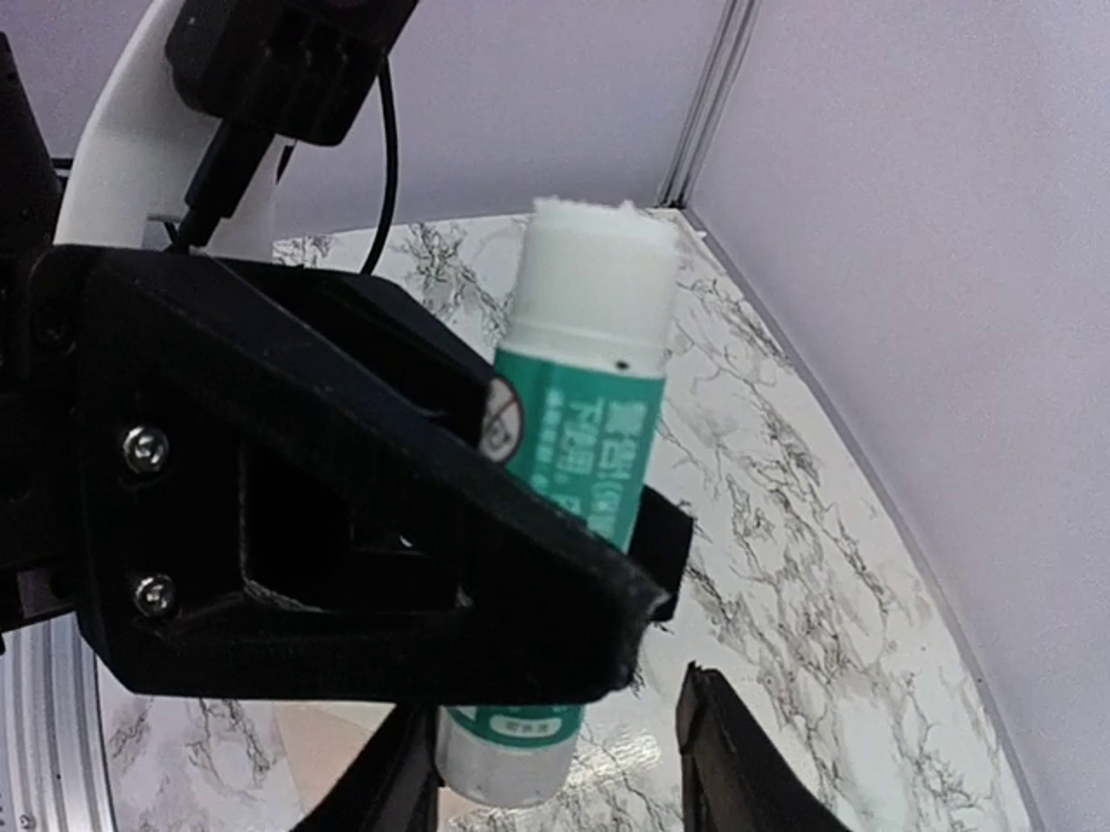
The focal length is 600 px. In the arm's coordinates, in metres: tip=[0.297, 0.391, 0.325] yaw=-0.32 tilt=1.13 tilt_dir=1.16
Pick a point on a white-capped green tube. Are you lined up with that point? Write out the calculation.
White-capped green tube: at (576, 394)
Going straight down, the gripper lands at: (547, 715)
Offset right in the image ~ -0.008 m, after correcting for the viewing angle (in raw pixels, the point is right of the landing spot)
Offset up in the image ~ 0.020 m
Image right, in the arm's axes = (cos(yaw), sin(yaw)) = (cos(-0.32), sin(-0.32)) = (0.949, -0.315)
Image up, in the arm's axes = (-sin(yaw), cos(yaw)) = (0.315, 0.949)
Move = offset right * image right + offset up * image up = -0.008 * (0.949, -0.315) + 0.020 * (0.315, 0.949) = (-0.001, 0.022) m
New position = tip + move = (0.297, 0.391) + (-0.001, 0.022) = (0.296, 0.413) m
Distance to move = sqrt((-0.001)**2 + 0.022**2) = 0.022 m
Lined up (within 0.02 m)? 0.022 >= 0.02, so no
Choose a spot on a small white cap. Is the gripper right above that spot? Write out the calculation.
Small white cap: at (599, 264)
Going straight down, the gripper lands at: (547, 715)
Offset right in the image ~ -0.007 m, after correcting for the viewing angle (in raw pixels, the point is right of the landing spot)
Offset up in the image ~ 0.029 m
Image right, in the arm's axes = (cos(yaw), sin(yaw)) = (cos(-0.32), sin(-0.32)) = (0.949, -0.315)
Image up, in the arm's axes = (-sin(yaw), cos(yaw)) = (0.315, 0.949)
Move = offset right * image right + offset up * image up = -0.007 * (0.949, -0.315) + 0.029 * (0.315, 0.949) = (0.002, 0.030) m
New position = tip + move = (0.297, 0.391) + (0.002, 0.030) = (0.299, 0.421) m
Distance to move = sqrt(0.002**2 + 0.030**2) = 0.030 m
Lined up (within 0.02 m)? 0.030 >= 0.02, so no
